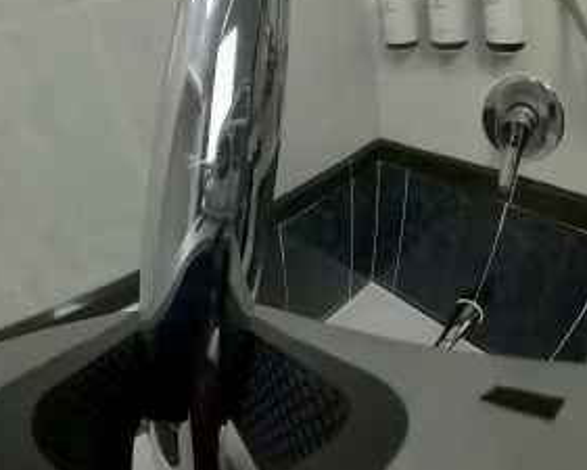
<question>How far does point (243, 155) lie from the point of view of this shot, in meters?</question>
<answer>It's about 0.081 meters away.</answer>
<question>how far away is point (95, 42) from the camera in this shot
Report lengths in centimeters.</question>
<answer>Its depth is about 27.6 centimeters.</answer>
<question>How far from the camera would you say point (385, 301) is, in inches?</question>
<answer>Looks like 40.6 inches.</answer>
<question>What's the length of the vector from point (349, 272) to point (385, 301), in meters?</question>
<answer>Roughly 0.165 meters in a straight line.</answer>
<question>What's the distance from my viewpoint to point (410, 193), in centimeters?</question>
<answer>80.3 centimeters.</answer>
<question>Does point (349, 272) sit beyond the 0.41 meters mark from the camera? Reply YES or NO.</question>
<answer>YES</answer>
